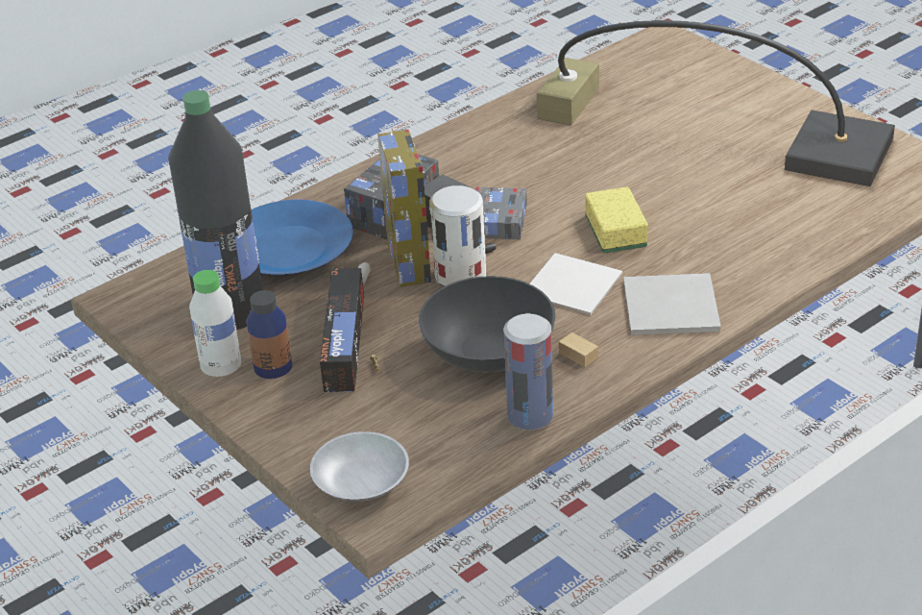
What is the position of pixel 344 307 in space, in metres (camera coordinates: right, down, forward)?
(-0.142, 0.001, 2.075)

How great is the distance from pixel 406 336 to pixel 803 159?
63.0cm

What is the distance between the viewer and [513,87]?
4.273 meters

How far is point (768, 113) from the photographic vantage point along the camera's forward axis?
2475 millimetres

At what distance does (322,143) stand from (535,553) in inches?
57.79

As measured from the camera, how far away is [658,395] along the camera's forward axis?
6.636 feet

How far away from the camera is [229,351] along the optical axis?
2.041 metres

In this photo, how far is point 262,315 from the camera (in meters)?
2.001

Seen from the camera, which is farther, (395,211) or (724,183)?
(724,183)

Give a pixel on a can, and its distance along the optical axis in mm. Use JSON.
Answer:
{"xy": [457, 234], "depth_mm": 2112}

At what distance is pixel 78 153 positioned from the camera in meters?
4.126

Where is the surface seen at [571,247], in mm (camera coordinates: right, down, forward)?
(146, -79, 2234)

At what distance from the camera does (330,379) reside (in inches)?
79.12

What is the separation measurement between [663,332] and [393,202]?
1.208ft

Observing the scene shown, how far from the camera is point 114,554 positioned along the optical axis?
3032 millimetres

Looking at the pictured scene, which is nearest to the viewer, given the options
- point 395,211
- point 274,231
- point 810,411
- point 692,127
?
point 395,211

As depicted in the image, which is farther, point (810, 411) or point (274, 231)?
point (810, 411)

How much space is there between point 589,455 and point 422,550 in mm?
386

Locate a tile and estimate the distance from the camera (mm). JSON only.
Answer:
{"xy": [575, 282], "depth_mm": 2164}
